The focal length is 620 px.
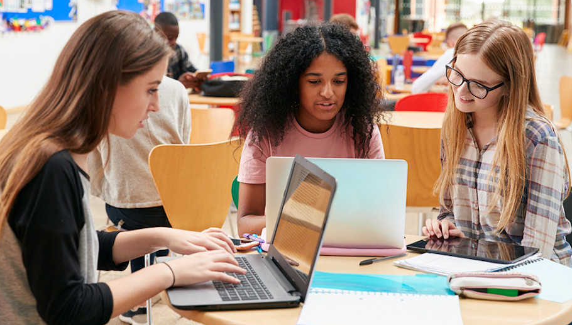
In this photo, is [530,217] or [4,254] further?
[530,217]

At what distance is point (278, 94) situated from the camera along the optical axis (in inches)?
82.0

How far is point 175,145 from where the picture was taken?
2467 millimetres

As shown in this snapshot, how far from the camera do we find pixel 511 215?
5.61 ft

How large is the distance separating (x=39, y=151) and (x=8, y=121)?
5742 millimetres

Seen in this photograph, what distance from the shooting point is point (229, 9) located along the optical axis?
44.9 feet

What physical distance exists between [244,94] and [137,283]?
3.84 feet

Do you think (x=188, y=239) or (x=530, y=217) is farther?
(x=530, y=217)

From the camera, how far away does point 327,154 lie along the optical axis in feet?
6.93

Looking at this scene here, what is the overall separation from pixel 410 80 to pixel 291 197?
18.9 ft

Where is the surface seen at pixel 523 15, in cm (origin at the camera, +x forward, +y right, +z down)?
(3090, 1185, -732)

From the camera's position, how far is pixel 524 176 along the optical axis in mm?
1701

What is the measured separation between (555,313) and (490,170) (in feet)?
2.06

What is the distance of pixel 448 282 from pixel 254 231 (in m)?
0.73

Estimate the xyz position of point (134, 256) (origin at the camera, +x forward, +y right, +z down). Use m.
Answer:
(1.44, -0.35, 0.22)

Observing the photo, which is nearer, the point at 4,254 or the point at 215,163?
the point at 4,254

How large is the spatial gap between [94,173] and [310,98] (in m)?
1.15

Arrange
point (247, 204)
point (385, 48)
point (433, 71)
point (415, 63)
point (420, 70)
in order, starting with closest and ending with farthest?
point (247, 204) → point (433, 71) → point (420, 70) → point (415, 63) → point (385, 48)

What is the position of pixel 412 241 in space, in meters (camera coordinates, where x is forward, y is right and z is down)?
(1.71, 0.35, 0.22)

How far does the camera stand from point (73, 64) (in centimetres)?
117

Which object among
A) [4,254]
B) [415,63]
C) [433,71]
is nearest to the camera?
[4,254]

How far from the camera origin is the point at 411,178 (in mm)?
3085

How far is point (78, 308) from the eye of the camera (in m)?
1.09
